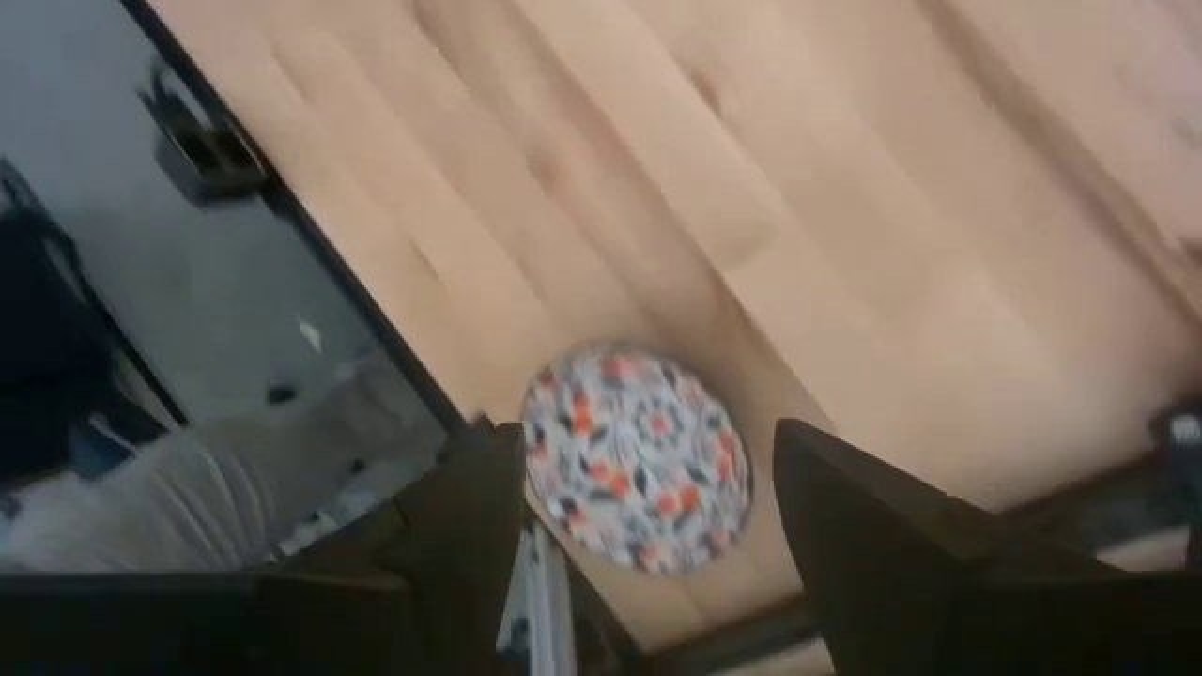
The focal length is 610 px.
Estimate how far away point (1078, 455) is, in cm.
26.3
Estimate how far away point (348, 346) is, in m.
1.601
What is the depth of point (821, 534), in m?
0.087
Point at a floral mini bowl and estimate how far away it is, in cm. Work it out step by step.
Pixel: (635, 455)
Opposite edges: (631, 347), (645, 572)
Size in the image = sqrt((645 - 631)^2 + (572 - 347)^2) = 225 px
Actual size ≈ 11.5 cm
Distance = focal length * actual size / size in the image = 610 * 11.5 / 225 = 31.2 cm
